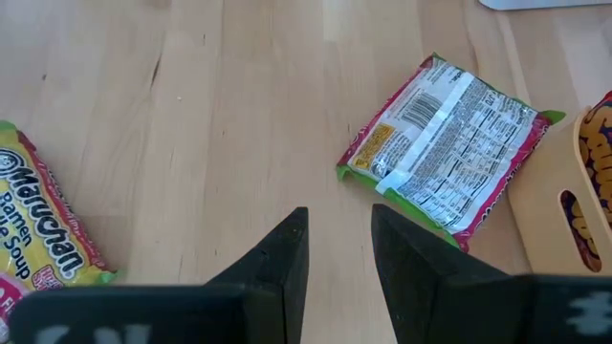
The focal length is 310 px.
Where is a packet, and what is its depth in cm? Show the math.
Position in the image: (438, 152)
Edges: (387, 100), (506, 185)
Size in pixels = √((506 − 387)² + (185 − 100)²) = 146 px
Real size ≈ 10.4 cm
Distance from the camera = focal length × real size / size in pixels = 310 × 10.4 / 146 = 22.1 cm
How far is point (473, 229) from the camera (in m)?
0.211
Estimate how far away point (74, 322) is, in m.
0.037
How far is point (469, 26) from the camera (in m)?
0.303
